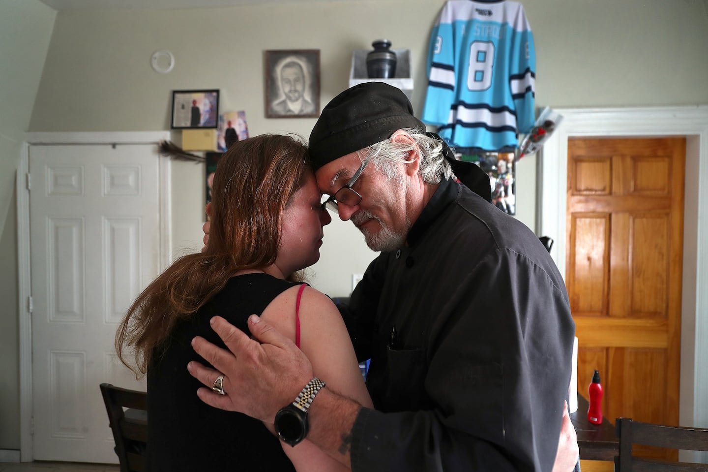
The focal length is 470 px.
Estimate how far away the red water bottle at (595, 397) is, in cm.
203.5
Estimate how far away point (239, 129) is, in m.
3.365
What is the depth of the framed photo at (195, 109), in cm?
336.1
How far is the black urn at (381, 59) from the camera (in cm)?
299.6
